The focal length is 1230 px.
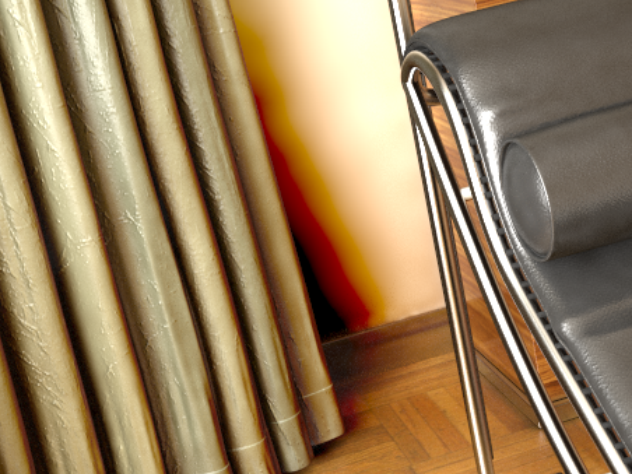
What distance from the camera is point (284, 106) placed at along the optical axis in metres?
2.34

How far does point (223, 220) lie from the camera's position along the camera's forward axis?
2.02 m

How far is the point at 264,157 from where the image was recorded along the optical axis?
2094 millimetres

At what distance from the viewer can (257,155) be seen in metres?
2.09

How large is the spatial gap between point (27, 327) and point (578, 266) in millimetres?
859

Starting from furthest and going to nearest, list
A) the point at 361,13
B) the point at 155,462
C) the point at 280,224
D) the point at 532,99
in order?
the point at 361,13
the point at 280,224
the point at 155,462
the point at 532,99

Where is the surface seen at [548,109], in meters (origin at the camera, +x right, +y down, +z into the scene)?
(0.25, -0.14, 1.32)

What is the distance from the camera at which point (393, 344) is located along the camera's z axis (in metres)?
2.50

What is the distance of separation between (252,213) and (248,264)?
10cm

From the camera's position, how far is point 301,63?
2323mm

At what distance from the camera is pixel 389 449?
2185mm

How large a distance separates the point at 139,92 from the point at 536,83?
2.48 feet

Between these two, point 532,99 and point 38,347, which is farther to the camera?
point 38,347

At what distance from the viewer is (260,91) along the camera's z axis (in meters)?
2.32

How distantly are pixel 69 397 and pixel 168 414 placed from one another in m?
0.20

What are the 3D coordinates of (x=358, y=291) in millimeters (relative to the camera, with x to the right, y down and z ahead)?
(85, 108, 2461)

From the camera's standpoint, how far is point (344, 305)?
2461mm

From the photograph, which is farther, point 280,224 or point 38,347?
point 280,224

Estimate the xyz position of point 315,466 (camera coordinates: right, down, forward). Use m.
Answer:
(0.00, 0.40, 2.18)

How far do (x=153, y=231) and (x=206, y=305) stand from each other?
170 mm

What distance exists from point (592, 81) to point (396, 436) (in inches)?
41.1

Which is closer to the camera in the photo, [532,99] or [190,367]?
[532,99]

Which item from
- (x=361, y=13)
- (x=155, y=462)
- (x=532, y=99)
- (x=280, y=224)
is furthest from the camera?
(x=361, y=13)
